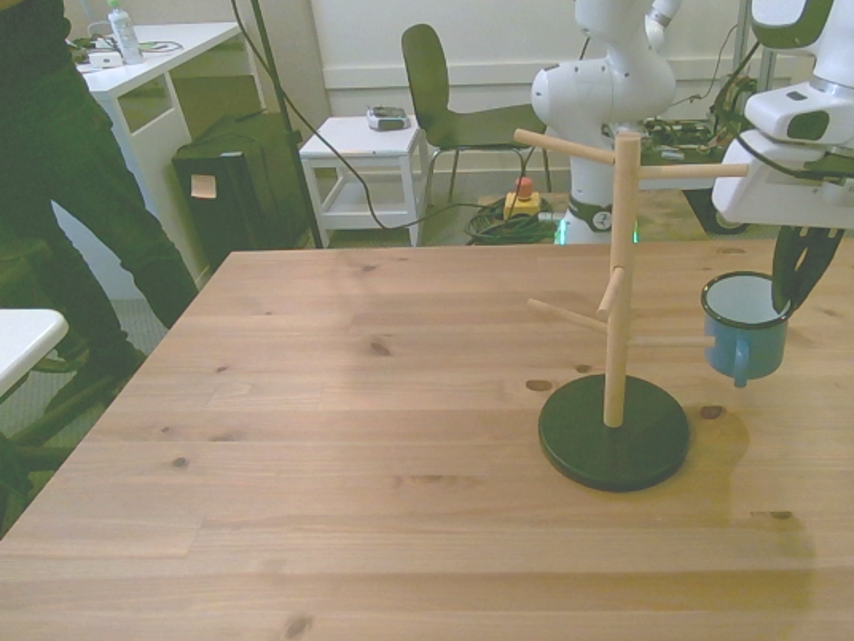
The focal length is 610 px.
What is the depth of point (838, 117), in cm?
48.6
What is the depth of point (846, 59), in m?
0.48
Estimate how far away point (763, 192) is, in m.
0.54
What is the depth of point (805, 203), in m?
0.54
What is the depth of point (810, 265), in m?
0.58
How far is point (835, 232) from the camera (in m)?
0.57
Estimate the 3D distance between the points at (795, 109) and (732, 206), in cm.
9.2
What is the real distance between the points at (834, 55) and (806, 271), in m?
0.20
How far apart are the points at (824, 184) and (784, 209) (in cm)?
3.8
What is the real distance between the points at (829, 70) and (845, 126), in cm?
4.8
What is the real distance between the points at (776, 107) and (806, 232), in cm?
12.9
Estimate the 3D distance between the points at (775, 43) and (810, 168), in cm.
11.9
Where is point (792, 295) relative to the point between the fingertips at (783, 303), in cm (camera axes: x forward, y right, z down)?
-1.1, 0.4, -0.8
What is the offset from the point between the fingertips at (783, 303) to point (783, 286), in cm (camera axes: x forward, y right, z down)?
-2.4, -1.1, -1.7
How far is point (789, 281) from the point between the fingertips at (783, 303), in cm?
3.5
